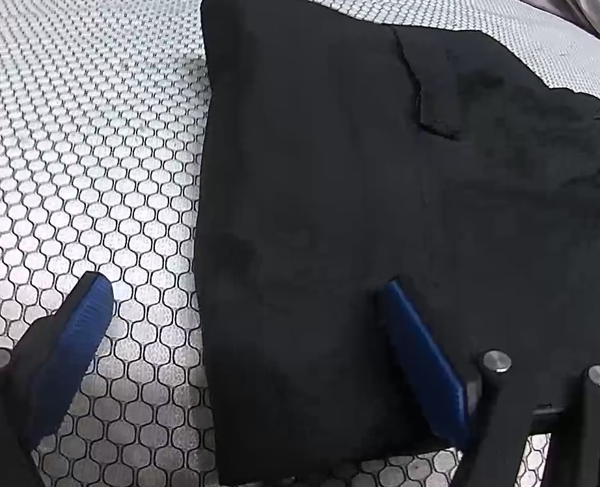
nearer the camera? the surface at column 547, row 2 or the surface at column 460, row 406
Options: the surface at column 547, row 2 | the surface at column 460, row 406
the surface at column 460, row 406

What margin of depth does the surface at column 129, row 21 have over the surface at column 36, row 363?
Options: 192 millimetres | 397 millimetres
192 millimetres

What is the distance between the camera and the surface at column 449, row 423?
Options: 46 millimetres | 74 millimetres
74 millimetres

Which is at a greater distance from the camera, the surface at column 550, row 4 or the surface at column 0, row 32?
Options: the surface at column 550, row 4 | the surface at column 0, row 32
the surface at column 550, row 4

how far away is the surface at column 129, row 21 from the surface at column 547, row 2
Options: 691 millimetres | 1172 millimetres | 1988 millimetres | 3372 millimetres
691 millimetres

